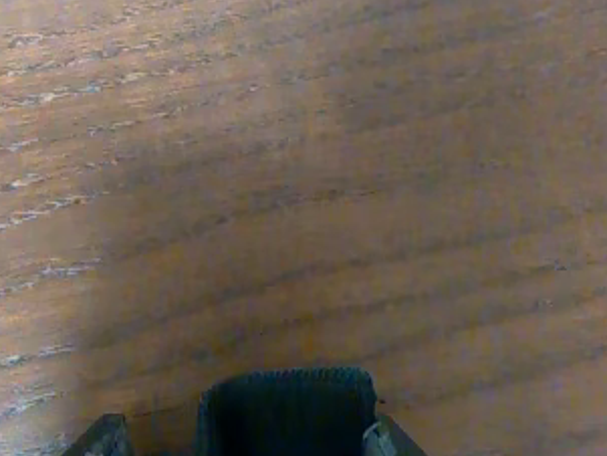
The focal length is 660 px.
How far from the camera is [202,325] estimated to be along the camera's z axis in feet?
0.333

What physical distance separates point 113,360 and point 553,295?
69mm

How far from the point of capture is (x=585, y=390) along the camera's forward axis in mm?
105

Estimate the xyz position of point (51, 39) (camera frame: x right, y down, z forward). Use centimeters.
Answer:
(-4.2, -3.1, 10.5)

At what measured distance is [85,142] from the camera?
0.340ft

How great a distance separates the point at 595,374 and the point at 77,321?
8.1 cm

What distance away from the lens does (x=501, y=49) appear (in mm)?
110

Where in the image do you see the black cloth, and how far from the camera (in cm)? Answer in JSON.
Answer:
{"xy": [287, 416], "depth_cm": 9.9}

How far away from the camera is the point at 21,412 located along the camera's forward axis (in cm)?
9.8

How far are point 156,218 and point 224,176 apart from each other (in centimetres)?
1.3

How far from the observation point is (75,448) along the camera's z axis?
0.078 meters

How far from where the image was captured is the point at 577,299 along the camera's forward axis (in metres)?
0.106

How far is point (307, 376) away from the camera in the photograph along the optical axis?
0.100 m

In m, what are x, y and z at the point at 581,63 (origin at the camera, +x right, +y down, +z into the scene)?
(0.045, -0.027, 0.111)
